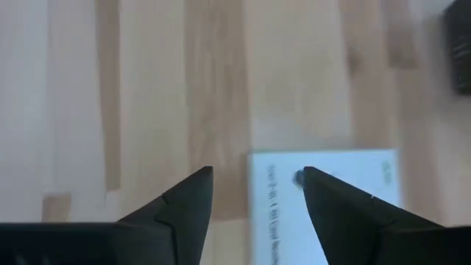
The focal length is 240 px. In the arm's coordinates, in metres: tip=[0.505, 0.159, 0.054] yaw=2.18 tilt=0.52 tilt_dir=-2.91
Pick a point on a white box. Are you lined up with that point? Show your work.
White box: pixel (285, 241)
Going straight down, the gripper lands at: (232, 169)
Gap right in the picture ≈ 0.040 m
Gap up in the picture ≈ -0.053 m
Picture right, in the arm's axes = (cos(yaw), sin(yaw)) = (cos(2.18), sin(2.18)) = (-0.572, 0.820)
Picture up, in the arm's axes = (-sin(yaw), cos(yaw)) = (-0.820, -0.572)
Move = gap right × picture right + gap up × picture up = 0.040 × (-0.572, 0.820) + (-0.053) × (-0.820, -0.572) = (0.021, 0.063) m
Goal = tip + move = (0.505, 0.159) + (0.021, 0.063) = (0.526, 0.222) m
Distance to move = √(0.021² + 0.063²) = 0.066 m
Lined up (within 0.02 m)? 0.066 ≥ 0.02, so no
